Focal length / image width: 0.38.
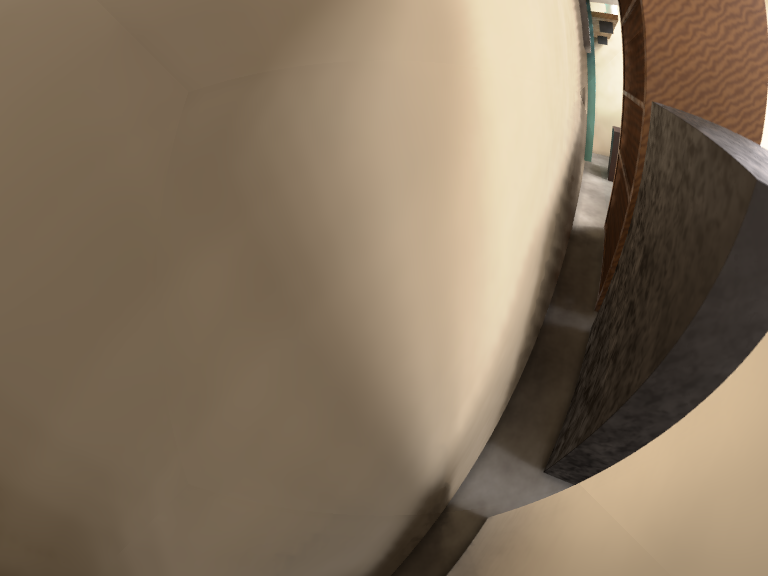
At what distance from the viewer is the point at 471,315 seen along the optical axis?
16.0 cm

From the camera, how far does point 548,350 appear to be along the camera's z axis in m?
1.145

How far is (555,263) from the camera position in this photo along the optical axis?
2.583 feet

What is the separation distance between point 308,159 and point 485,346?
0.694 feet

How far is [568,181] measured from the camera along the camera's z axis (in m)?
0.581

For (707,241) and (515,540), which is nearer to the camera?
(707,241)

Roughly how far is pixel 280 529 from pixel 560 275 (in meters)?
1.750

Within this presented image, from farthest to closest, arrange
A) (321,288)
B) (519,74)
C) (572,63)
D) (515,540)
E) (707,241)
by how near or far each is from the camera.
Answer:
1. (572,63)
2. (515,540)
3. (707,241)
4. (519,74)
5. (321,288)

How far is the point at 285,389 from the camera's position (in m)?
0.062

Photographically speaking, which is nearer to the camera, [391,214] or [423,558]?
[391,214]

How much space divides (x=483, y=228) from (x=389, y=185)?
0.263 feet

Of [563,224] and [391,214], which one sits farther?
[563,224]

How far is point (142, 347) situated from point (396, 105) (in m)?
0.073

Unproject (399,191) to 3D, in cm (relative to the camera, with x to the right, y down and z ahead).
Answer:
(0.4, -2.5, 7.3)

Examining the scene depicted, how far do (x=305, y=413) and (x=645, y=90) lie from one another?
1246mm

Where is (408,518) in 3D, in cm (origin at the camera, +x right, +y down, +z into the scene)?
(2.9, 27.7, 27.0)

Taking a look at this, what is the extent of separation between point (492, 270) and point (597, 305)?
1.451 m

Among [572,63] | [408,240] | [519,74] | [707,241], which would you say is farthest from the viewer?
[572,63]

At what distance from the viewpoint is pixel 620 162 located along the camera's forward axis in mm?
1238

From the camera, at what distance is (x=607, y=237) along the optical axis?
4.758 feet

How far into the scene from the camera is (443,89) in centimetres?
7.4

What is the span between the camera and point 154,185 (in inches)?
1.15

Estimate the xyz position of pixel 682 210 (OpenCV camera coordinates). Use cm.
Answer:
(53.3, -13.8, 30.6)
